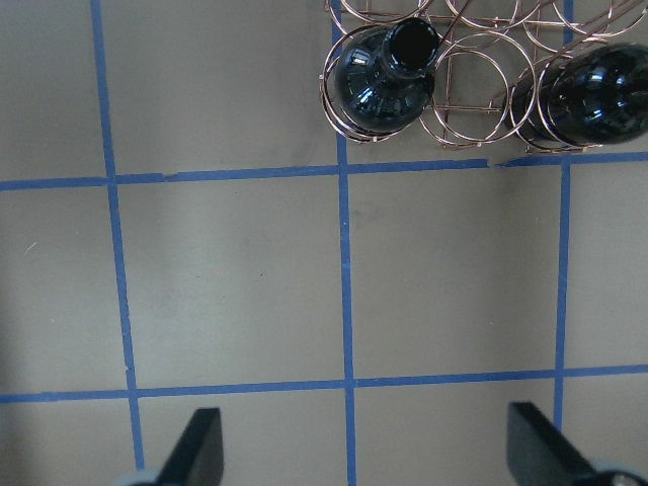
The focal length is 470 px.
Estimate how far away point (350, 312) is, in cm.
51.5
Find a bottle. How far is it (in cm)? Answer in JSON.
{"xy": [397, 96], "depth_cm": 30.5}
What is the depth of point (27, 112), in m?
0.480
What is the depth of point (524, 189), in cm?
49.8
